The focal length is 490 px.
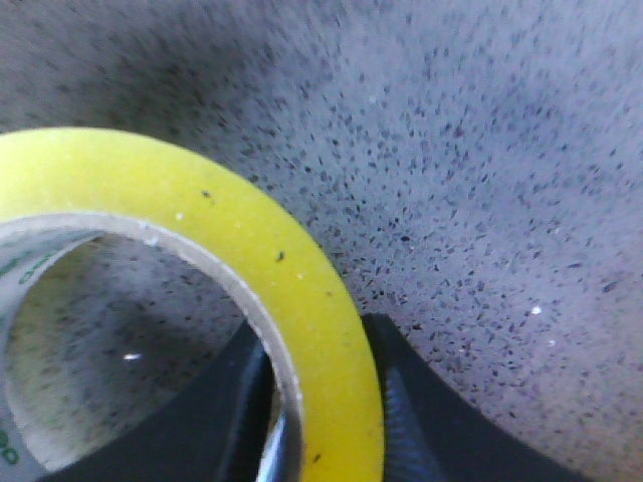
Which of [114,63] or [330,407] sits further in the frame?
[114,63]

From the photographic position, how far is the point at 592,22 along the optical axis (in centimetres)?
17.7

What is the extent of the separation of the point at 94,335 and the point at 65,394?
0.065ft

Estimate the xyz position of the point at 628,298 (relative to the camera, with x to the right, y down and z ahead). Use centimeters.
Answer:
(10.8, 2.4, 17.4)

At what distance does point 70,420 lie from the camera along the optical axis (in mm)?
157

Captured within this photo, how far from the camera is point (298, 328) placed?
0.088m

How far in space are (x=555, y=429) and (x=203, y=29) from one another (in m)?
0.179

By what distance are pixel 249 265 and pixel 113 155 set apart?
3.0 cm

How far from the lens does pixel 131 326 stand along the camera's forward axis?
0.160 metres

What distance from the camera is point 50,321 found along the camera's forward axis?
0.157 meters

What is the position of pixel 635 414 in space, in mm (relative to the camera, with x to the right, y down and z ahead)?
(109, 63, 170)

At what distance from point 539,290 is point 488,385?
0.120 ft

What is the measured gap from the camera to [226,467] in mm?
60

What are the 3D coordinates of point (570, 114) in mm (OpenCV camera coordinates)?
(88, -40, 175)

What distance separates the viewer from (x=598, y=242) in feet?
0.570

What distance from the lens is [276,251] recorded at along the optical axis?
88mm

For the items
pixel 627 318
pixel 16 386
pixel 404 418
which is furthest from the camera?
pixel 627 318

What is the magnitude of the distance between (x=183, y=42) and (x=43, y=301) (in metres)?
0.094

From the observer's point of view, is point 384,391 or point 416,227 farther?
point 416,227

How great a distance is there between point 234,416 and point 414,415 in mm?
26

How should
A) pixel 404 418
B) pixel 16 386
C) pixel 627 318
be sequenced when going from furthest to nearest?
pixel 627 318, pixel 16 386, pixel 404 418

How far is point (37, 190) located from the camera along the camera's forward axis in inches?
3.27

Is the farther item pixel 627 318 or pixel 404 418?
pixel 627 318
